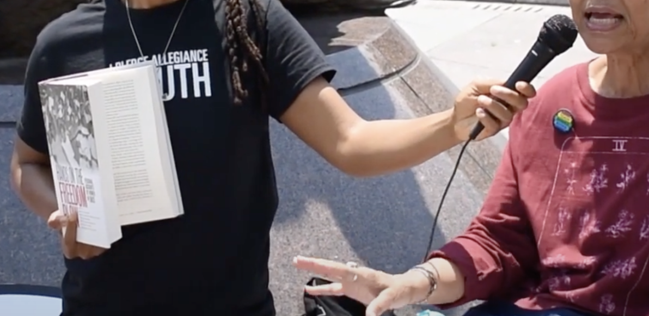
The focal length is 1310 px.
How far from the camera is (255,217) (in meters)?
2.14

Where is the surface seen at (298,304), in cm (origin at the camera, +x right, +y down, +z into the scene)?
(-7, 37, 334)

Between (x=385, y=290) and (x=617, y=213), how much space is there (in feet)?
1.31

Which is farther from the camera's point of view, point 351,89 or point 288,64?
point 351,89

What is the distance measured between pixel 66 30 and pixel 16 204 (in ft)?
4.25

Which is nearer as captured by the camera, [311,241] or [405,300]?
[405,300]

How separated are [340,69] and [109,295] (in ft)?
6.24

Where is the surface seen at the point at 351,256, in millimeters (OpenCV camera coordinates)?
(70, 261, 3480)

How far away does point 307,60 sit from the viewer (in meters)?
2.15

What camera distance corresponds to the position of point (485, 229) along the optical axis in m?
2.35

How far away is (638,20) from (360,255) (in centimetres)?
150

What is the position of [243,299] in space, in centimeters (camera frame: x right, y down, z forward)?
(-13, 23, 212)

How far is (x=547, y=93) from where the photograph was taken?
230 centimetres

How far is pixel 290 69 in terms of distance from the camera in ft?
7.02

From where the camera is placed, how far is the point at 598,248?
7.16 ft

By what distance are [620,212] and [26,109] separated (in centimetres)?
100

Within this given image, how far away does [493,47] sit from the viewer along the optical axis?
800 cm

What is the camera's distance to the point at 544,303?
7.41 feet

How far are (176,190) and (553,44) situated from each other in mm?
604

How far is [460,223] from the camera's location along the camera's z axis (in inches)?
147

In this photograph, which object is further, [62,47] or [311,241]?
[311,241]
